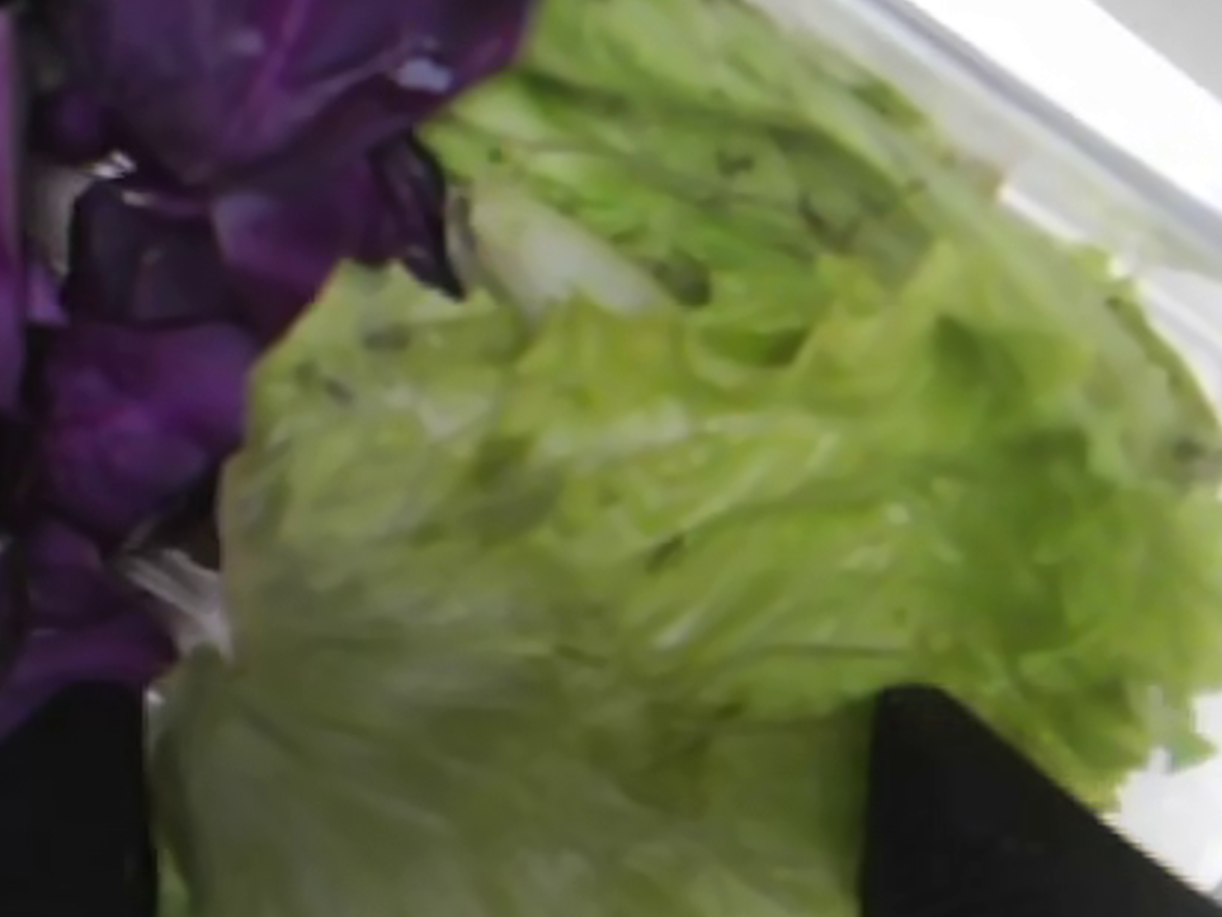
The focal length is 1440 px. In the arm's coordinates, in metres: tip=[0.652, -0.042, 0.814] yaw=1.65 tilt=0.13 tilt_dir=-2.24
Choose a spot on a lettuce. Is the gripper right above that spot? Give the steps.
Lettuce: pixel (742, 597)
Going straight down, the gripper lands at: (510, 800)
Gap right in the picture ≈ 0.018 m
Gap up in the picture ≈ 0.020 m
Picture right, in the arm's axes = (cos(yaw), sin(yaw)) = (cos(1.65), sin(1.65)) = (-0.079, 0.997)
Picture up, in the arm's axes = (-sin(yaw), cos(yaw)) = (-0.997, -0.079)
Move = gap right × picture right + gap up × picture up = 0.018 × (-0.079, 0.997) + 0.020 × (-0.997, -0.079) = (-0.021, 0.016) m
Target = tip + move = (0.652, -0.042) + (-0.021, 0.016) = (0.631, -0.026) m
Length of the move = √((-0.021)² + 0.016²) = 0.026 m
Lined up (within 0.02 m)? 0.026 ≥ 0.02, so no
